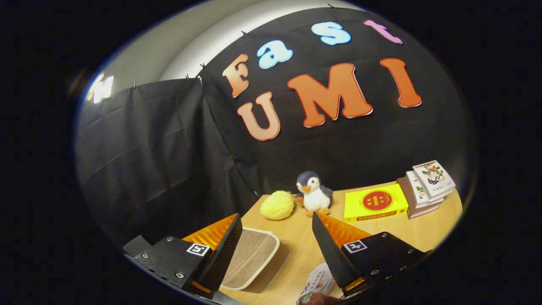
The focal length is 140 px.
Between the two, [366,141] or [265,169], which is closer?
[366,141]

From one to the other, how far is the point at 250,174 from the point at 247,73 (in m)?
0.90

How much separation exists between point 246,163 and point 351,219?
0.91 meters

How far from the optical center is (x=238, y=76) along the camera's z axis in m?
0.80

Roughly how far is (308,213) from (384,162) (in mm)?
493

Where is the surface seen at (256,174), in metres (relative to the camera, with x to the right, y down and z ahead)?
(-0.154, 0.155, 1.149)

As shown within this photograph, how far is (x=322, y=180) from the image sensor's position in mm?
827

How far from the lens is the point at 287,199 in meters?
0.61

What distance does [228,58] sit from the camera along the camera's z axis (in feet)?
2.48

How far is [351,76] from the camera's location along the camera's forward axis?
46.8 cm

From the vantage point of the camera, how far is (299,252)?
380 millimetres

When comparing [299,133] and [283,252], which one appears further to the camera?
[299,133]

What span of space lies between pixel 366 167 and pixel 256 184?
854 millimetres

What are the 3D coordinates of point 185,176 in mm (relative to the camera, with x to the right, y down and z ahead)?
(-668, 156, 877)

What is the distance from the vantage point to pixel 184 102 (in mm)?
923

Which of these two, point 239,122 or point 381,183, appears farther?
point 239,122

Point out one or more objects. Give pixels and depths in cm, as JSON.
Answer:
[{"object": "penguin toy", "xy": [313, 192], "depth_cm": 54.8}, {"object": "wooden table", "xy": [296, 245], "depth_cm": 41.9}, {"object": "flat yellow book", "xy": [374, 205], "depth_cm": 40.4}, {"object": "shoe", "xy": [253, 258], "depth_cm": 37.7}]

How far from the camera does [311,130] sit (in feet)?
2.39
